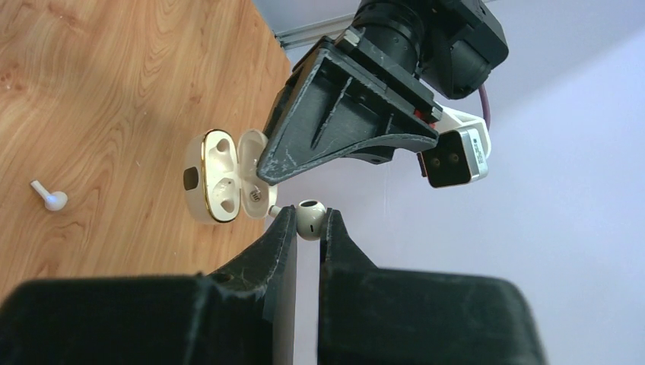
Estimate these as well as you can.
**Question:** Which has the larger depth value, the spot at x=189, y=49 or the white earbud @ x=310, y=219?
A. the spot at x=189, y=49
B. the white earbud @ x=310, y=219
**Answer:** A

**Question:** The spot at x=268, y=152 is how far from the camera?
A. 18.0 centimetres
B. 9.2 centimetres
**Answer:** A

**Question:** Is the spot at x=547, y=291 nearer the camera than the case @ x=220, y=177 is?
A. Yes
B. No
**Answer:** B

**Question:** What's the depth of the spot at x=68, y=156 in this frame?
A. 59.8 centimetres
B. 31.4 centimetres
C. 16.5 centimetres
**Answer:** B

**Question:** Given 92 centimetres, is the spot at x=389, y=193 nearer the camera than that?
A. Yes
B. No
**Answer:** A

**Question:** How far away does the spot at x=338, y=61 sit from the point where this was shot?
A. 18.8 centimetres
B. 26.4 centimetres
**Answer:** A

